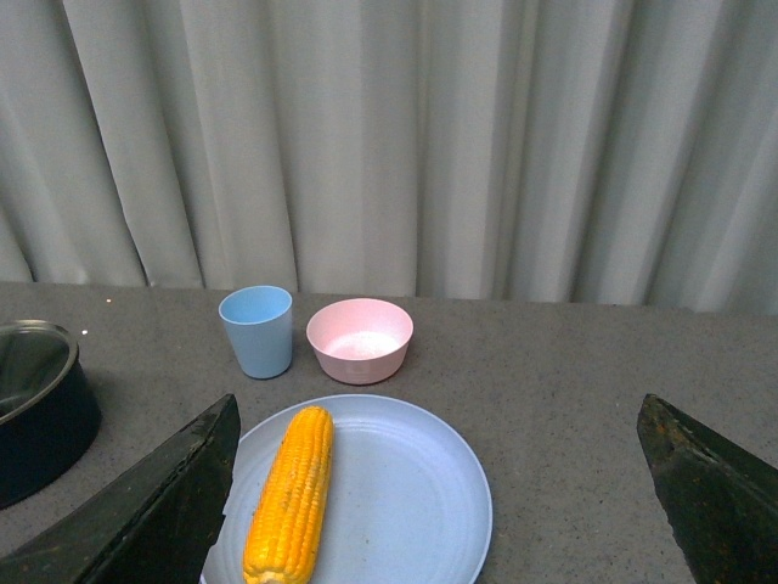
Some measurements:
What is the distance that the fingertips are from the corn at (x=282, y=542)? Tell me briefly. Around 272 mm, I'd say.
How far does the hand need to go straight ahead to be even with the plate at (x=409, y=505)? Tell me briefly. Around 182 mm to go.
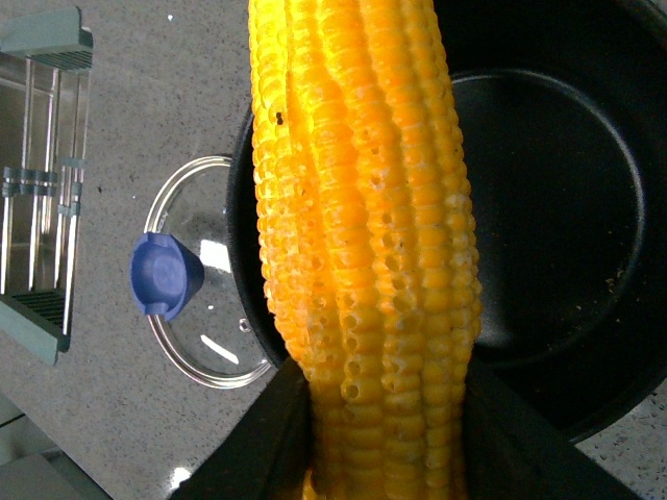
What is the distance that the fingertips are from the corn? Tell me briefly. Around 32 mm, I'd say.
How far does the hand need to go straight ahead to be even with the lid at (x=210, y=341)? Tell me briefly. Around 165 mm to go.
